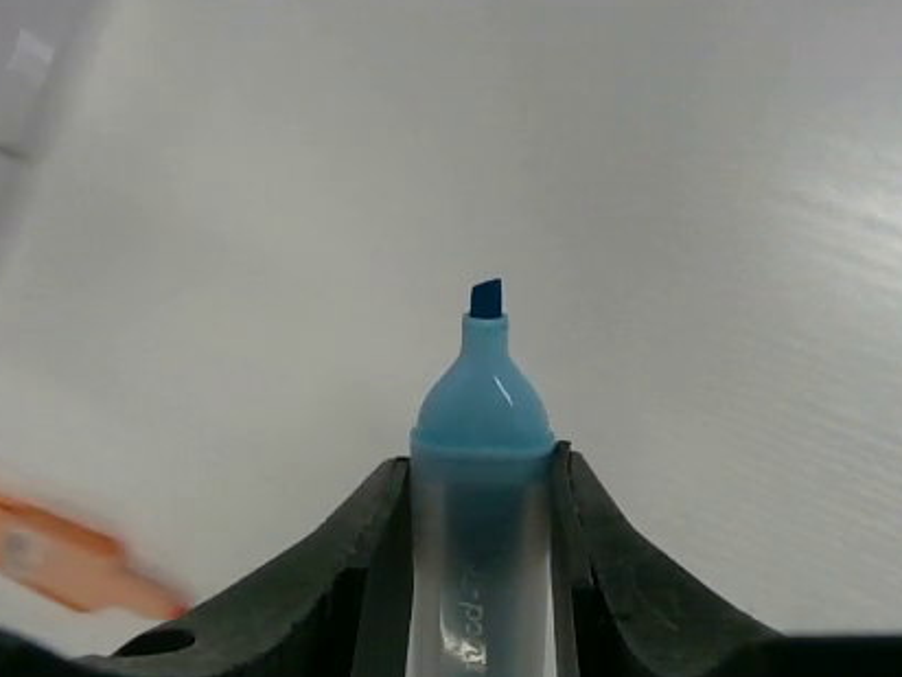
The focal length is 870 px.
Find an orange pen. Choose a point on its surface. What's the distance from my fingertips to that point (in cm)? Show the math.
Where the fingertips would meet: at (483, 475), depth ≈ 14.9 cm
Orange pen: at (64, 559), depth ≈ 29.8 cm
Forward = object depth - fingertip depth = 29.8 - 14.9 = 14.9 cm
Right of the fingertips ≈ -15.1 cm
Down from the fingertips ≈ 4.9 cm
Total distance = √(forward² + right² + down²) = √(14.9² + (-15.1)² + 4.9²) = 21.8 cm
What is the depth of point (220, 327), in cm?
29.7
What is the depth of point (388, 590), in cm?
10.9
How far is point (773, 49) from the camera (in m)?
0.256
